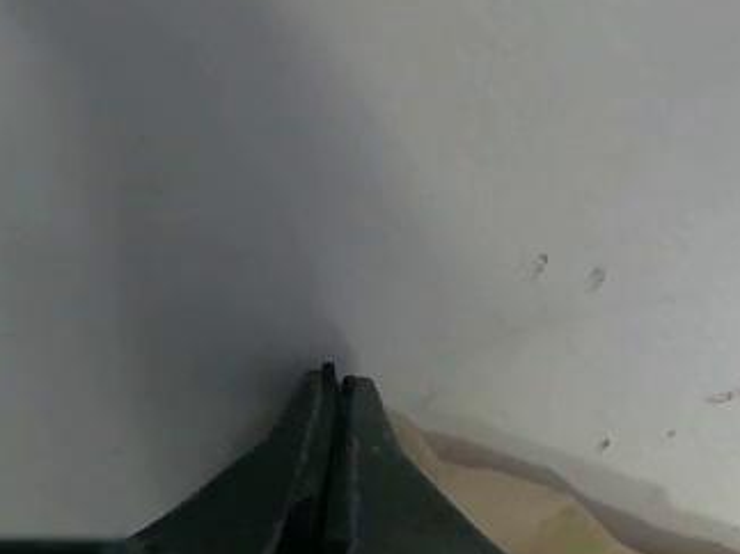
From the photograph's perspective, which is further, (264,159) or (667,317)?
(667,317)

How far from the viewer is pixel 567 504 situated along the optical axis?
0.603ft

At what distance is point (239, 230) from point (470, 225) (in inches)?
1.50

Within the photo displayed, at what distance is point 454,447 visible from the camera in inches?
6.65

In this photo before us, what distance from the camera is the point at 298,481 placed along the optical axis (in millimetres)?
96

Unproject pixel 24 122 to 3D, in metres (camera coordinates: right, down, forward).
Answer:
(-0.045, -0.020, 0.117)

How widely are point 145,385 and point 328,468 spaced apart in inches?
1.86

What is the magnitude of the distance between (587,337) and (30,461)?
99 millimetres

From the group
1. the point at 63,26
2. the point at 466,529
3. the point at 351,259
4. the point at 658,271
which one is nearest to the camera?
the point at 466,529

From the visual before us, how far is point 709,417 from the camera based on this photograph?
19.0 centimetres

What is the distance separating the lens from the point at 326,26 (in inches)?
4.86

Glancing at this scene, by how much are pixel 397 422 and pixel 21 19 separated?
90mm

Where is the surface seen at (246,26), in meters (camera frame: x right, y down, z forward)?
(-0.016, -0.033, 0.120)

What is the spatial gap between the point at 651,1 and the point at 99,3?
0.082m

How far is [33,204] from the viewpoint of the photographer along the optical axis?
122mm

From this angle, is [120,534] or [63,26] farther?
[120,534]

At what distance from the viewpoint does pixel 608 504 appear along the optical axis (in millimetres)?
192

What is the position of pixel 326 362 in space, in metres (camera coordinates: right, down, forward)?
(-0.007, 0.014, 0.150)

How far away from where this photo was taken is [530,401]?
17.0 cm

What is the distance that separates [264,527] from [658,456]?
129 mm

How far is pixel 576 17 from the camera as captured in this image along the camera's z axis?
0.443ft

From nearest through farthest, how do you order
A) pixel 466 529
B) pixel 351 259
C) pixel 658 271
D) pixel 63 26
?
pixel 466 529 → pixel 63 26 → pixel 351 259 → pixel 658 271

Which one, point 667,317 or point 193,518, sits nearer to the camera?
point 193,518
